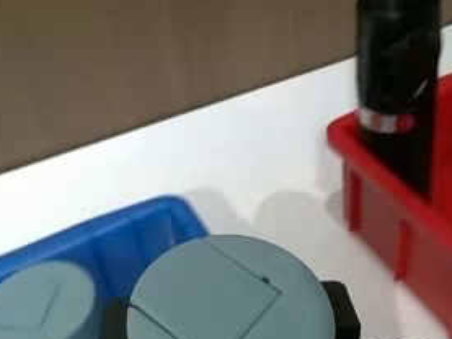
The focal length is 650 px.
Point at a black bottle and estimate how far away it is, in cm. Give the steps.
Location: (398, 7)
Edges: (358, 85), (436, 85)
Span in pixels = 436 - 358 = 78 px
True span ≈ 4.0 cm
Distance from the camera = focal length × true span / span in pixels = 650 × 4.0 / 78 = 33.3 cm
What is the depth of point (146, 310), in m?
0.167
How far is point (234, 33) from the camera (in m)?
0.529
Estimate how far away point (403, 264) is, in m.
0.361
